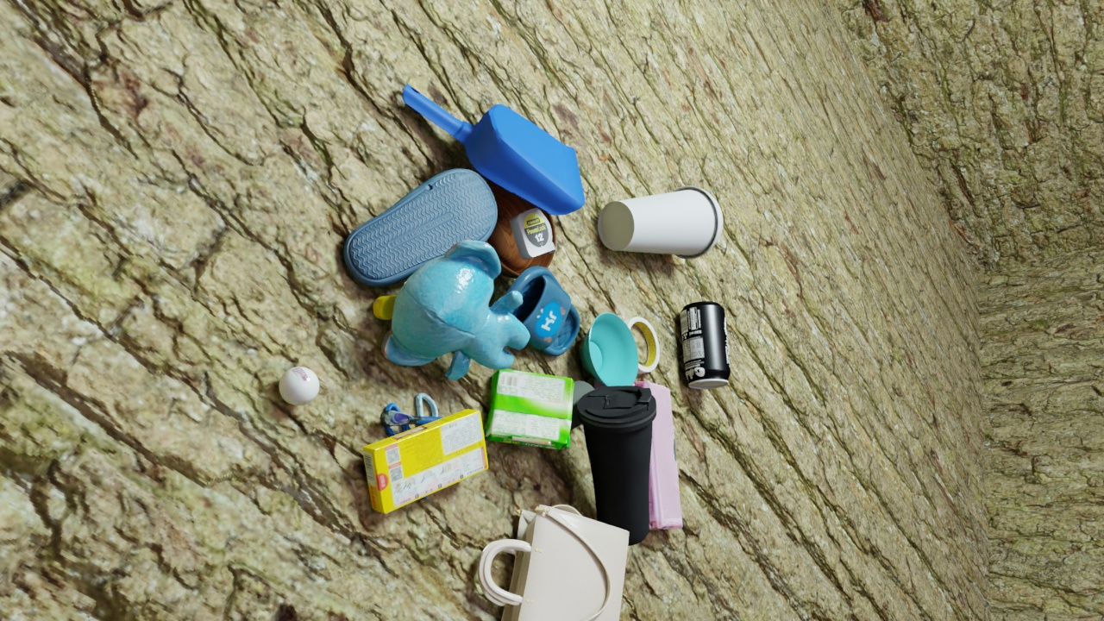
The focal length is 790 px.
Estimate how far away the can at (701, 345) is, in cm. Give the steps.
Edges: (700, 301), (707, 388)
Real size parallel to the image plane ≈ 15.6 cm
Apparent size = √((707 - 700)² + (388 - 301)²) = 87 px
Depth = focal length × real size / apparent size = 790 × 15.6 / 87 = 141.7 cm
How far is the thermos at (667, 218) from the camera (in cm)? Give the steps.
Edges: (599, 238), (722, 213)
Real size parallel to the image plane ≈ 21.6 cm
Apparent size = √((722 - 599)² + (238 - 213)²) = 126 px
Depth = focal length × real size / apparent size = 790 × 21.6 / 126 = 135.4 cm
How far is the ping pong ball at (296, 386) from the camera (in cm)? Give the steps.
Edges: (278, 385), (320, 385)
Real size parallel to the image plane ≈ 4.3 cm
Apparent size = 320 - 278 = 42 px
Depth = focal length × real size / apparent size = 790 × 4.3 / 42 = 80.9 cm
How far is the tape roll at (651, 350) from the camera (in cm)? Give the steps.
Edges: (638, 316), (652, 371)
Real size parallel to the image plane ≈ 9.4 cm
Apparent size = √((652 - 638)² + (371 - 316)²) = 57 px
Depth = focal length × real size / apparent size = 790 × 9.4 / 57 = 130.3 cm
